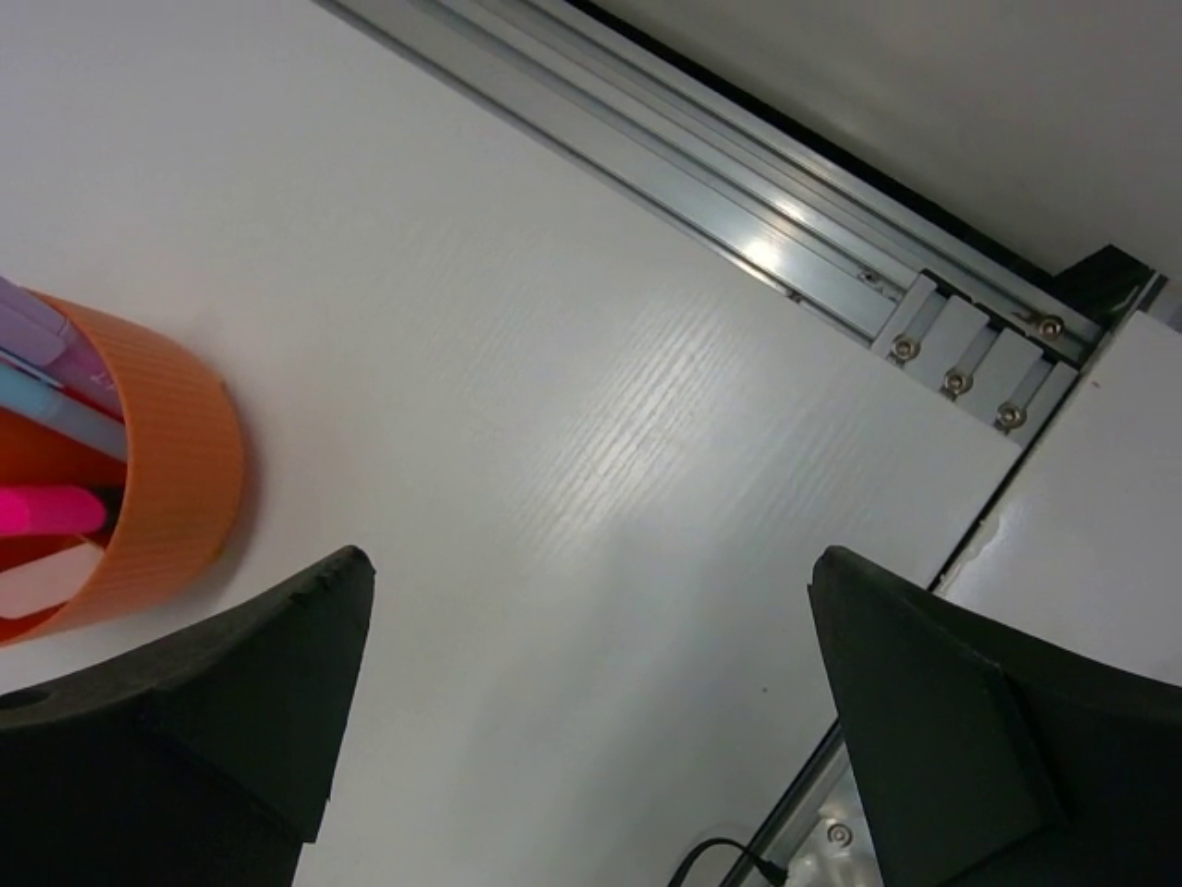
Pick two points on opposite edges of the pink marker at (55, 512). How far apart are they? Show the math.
Physical size ≈ 1.7 cm
Edges: (55, 486), (55, 534)
Apparent size = 534 - 486 = 48 px
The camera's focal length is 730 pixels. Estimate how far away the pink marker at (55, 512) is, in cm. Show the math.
Distance = focal length × physical size / apparent size = 730 × 1.7 / 48 = 25.9 cm
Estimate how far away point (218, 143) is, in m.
0.383
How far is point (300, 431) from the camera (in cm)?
36.9
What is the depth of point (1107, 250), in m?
0.331
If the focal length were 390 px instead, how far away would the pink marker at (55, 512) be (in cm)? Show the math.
Distance = focal length × physical size / apparent size = 390 × 1.7 / 48 = 13.8 cm
